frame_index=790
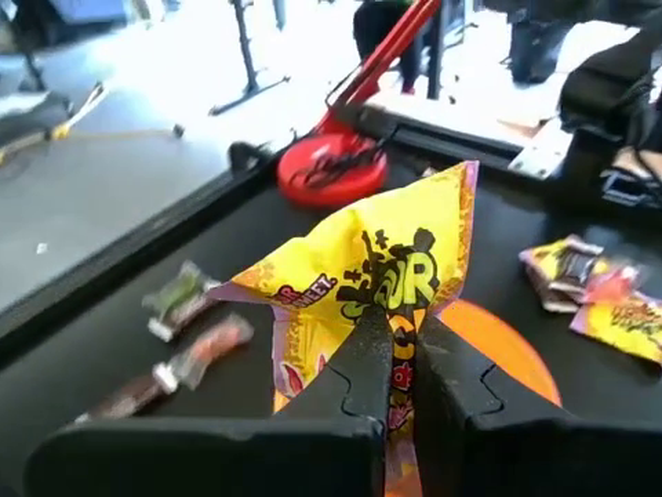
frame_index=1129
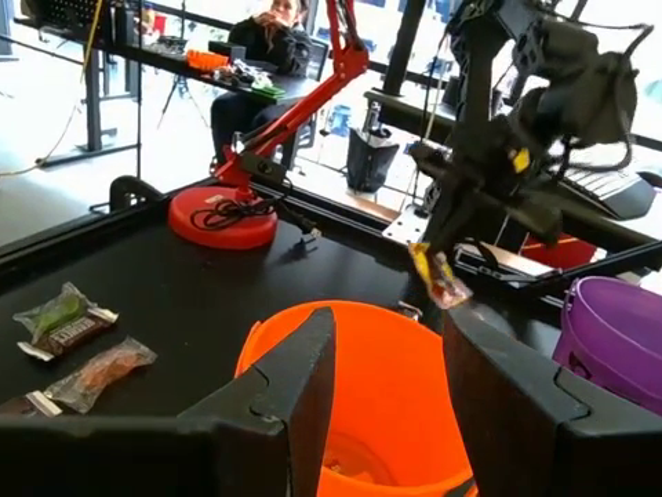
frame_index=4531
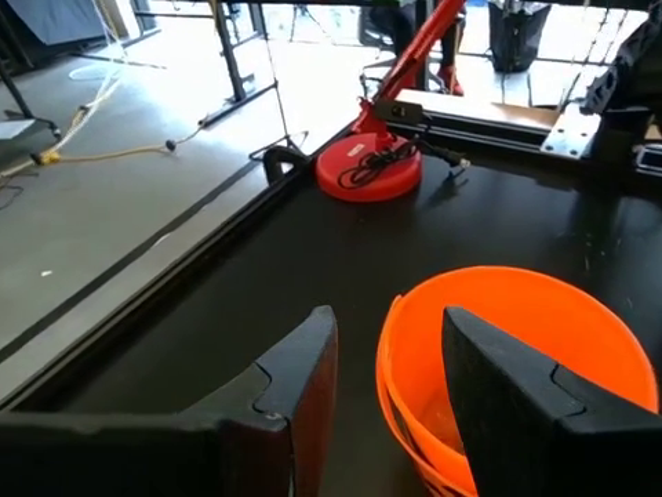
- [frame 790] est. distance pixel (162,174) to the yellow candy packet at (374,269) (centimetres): 250.3
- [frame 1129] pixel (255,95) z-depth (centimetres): 193.8
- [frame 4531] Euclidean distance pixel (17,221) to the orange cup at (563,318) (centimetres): 263.4
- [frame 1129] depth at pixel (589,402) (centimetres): 5.9
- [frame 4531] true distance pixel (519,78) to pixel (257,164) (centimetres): 171.4
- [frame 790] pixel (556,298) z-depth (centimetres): 42.0
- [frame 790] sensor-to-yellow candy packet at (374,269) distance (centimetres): 10.2
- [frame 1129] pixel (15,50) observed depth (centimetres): 392.2
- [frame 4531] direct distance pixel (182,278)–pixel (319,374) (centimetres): 45.3
